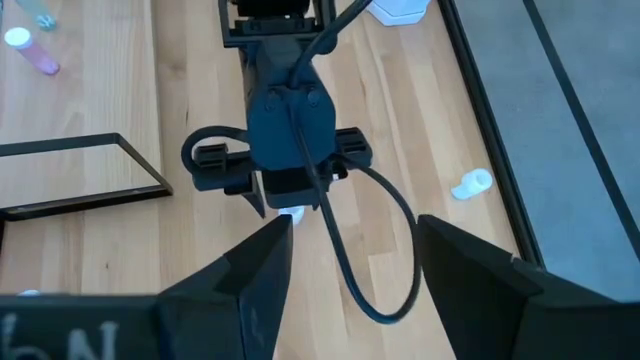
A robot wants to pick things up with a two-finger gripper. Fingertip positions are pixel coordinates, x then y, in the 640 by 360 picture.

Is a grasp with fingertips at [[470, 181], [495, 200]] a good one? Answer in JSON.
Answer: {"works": false, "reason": "finger_hits_object"}

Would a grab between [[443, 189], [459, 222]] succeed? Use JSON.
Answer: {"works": false, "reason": "misses"}

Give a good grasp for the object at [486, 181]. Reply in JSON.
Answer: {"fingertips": [[461, 169], [479, 200]]}

